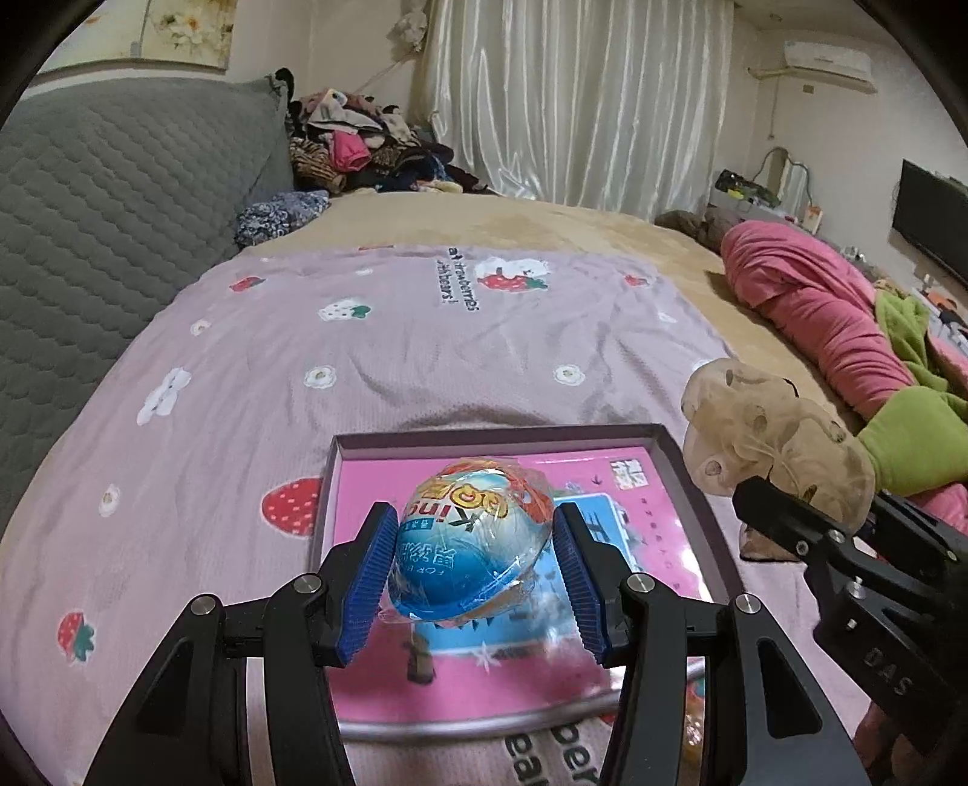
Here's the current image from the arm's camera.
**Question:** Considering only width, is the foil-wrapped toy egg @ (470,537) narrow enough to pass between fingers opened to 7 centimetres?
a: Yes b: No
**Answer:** a

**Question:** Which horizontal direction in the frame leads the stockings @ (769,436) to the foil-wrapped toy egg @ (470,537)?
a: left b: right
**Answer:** a

